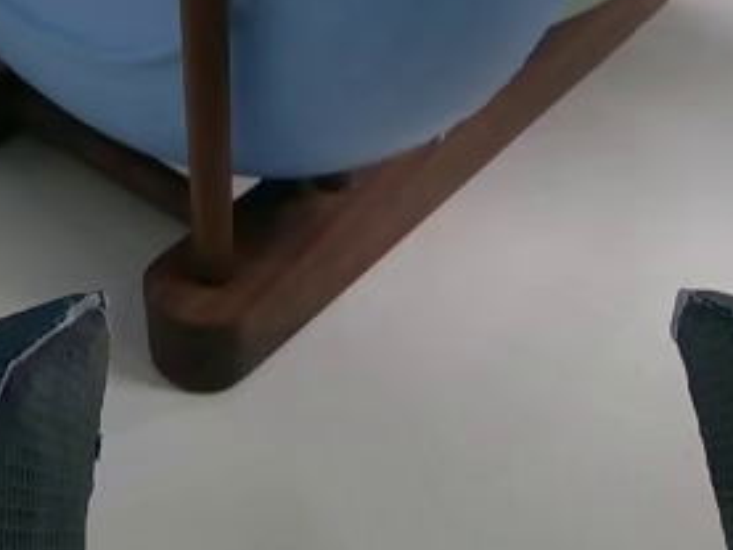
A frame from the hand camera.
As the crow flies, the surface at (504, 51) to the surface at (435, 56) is one centimetre.
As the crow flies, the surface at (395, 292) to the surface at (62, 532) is fifteen centimetres.
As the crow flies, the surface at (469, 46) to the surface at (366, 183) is seven centimetres.
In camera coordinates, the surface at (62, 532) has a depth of nine centimetres.
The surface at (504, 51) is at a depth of sixteen centimetres.
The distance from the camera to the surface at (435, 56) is sixteen centimetres.
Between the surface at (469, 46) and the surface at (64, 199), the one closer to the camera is the surface at (469, 46).
